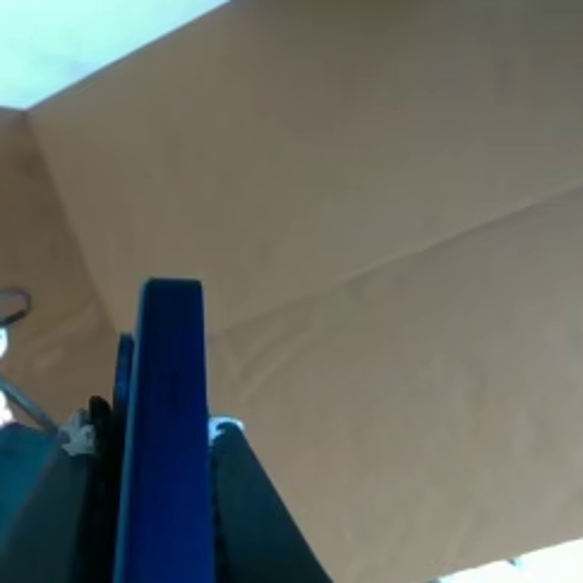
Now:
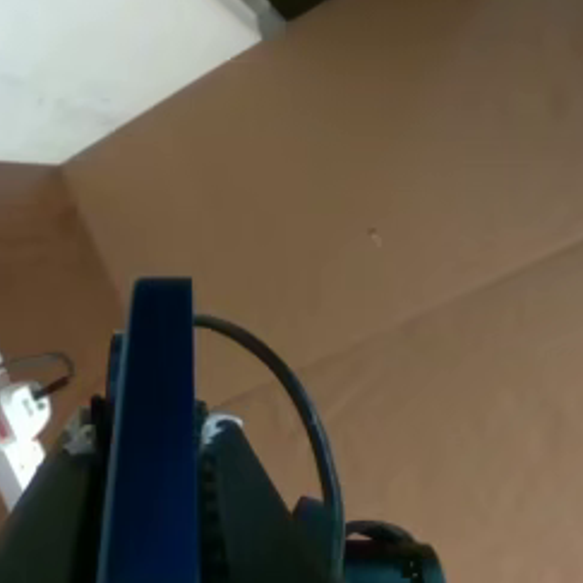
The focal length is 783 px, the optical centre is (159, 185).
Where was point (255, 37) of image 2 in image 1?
out of view
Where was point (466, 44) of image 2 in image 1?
[427, 18]
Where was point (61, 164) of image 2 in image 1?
[26, 108]
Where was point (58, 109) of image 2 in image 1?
[29, 53]
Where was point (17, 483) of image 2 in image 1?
out of view
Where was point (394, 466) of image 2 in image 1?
[329, 414]
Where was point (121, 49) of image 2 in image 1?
out of view
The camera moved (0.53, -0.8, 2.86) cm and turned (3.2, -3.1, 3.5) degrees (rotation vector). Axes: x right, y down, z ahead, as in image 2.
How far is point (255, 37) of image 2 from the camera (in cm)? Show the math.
Match in image 1: out of view, so can't triangulate
Depth ≈ 100.2 cm
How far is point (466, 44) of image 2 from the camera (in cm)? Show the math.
Match in image 1: (427, 18)
Lens distortion: small
Without the rotation = (427, 18) rotated by (-3.2, 3.1, -3.5) degrees = (462, 43)
Shift in x = 462 - 466 = -4 px, too small to triangulate
Depth ≈ 93.0 cm
